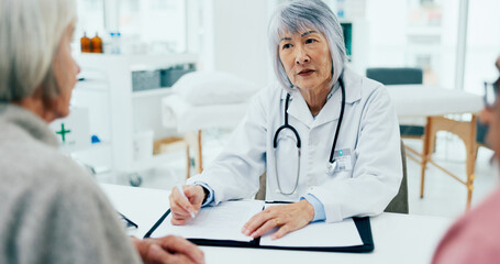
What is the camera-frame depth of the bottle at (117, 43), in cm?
337.9
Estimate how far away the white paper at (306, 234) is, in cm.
111.7
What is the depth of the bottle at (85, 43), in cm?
346.6
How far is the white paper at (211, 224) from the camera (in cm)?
120.1
